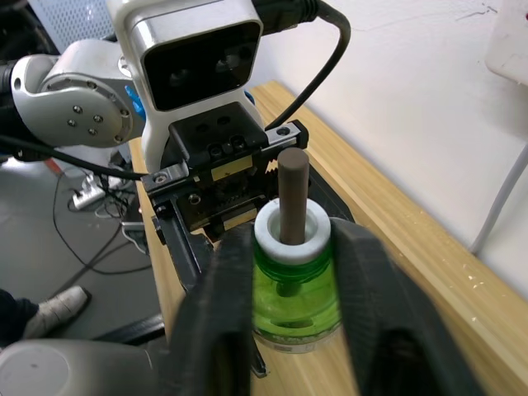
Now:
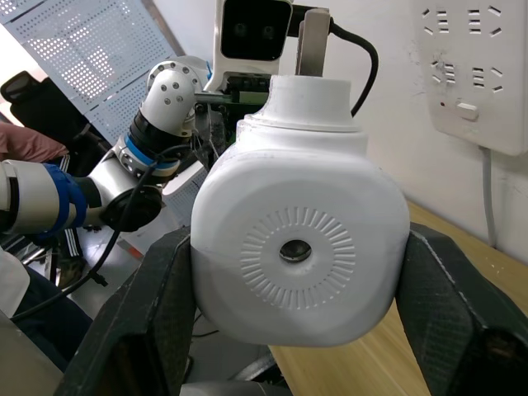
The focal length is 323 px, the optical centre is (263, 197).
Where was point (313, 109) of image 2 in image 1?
moved
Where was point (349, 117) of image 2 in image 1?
moved
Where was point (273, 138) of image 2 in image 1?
moved
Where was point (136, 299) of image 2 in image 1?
on the gripper
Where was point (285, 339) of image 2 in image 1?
moved
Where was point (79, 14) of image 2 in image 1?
out of view
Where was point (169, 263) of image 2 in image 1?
on the gripper
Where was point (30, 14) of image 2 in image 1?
out of view
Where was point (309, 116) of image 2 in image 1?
moved
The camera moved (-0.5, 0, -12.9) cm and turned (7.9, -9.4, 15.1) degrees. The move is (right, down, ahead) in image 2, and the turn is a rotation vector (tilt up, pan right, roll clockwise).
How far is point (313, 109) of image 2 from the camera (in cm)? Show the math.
Match in image 1: it moved, so can't triangulate
Estimated depth: about 8.1 cm
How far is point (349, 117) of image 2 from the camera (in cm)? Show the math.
Match in image 1: it moved, so can't triangulate
Estimated depth: about 8.6 cm
